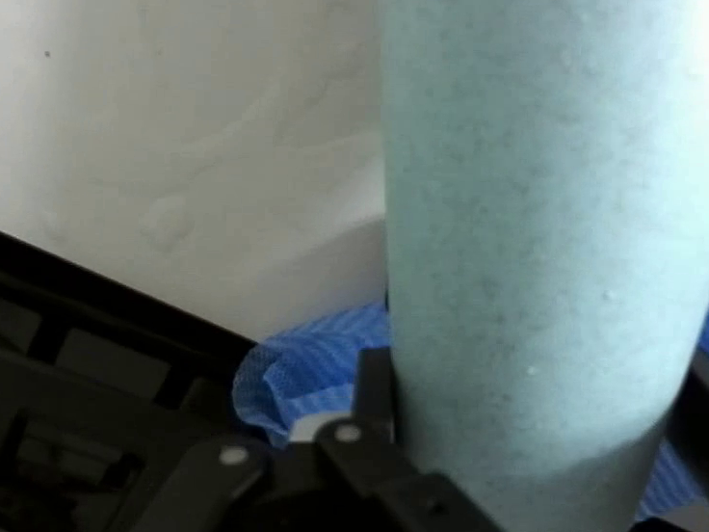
how far away is the cloth at <314, 366> from the camera in this shot

23.4 centimeters.

Does the surface at <119, 74> fall at a range of less than 40 centimeters from the camera?

Yes.

Depth of the surface at <429, 226> from the viewer?

11.3 centimeters.

Give the depth of the surface at <431, 11> relative to the camera.

9.6 centimeters.

Estimate the camera's range to the surface at <547, 107>.

9.2 centimeters.

Tell me the distance from the viewpoint to the surface at <280, 349>.

23.4 centimeters.

Give me the depth of the surface at <332, 296>.

24.8 centimeters.

